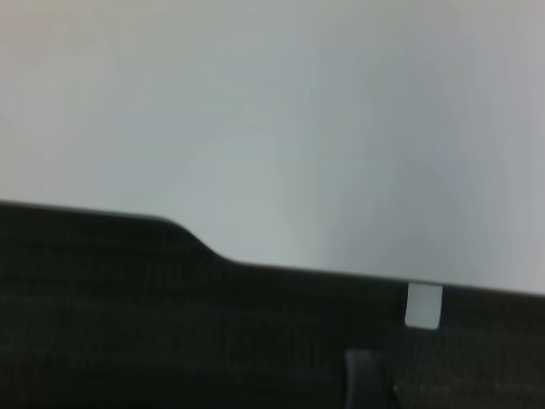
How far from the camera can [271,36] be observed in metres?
0.471

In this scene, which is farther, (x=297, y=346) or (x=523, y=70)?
(x=297, y=346)

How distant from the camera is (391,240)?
44.0 centimetres

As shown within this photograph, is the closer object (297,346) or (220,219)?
(220,219)

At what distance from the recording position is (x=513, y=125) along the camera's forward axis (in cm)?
45.2

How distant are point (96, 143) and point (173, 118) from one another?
57mm

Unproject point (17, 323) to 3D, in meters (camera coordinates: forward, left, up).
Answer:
(1.228, 0.476, -0.223)

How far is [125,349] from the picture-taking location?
3.973 ft

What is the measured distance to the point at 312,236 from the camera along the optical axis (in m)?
0.443

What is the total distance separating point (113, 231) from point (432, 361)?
25.12 inches

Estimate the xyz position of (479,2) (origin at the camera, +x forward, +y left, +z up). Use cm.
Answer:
(46.9, -14.2, 13.9)

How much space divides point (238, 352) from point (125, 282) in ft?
0.818

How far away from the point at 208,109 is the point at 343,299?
812 mm

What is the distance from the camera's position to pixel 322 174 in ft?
1.480

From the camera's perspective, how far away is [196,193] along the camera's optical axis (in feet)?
1.483

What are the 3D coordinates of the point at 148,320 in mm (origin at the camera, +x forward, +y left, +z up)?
(1218, 230, -215)

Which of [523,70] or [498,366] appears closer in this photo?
[523,70]

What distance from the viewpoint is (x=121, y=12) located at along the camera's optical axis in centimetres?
47.8

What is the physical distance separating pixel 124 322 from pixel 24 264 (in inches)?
8.84

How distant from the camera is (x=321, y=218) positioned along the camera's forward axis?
0.445 metres

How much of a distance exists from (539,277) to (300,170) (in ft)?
0.551
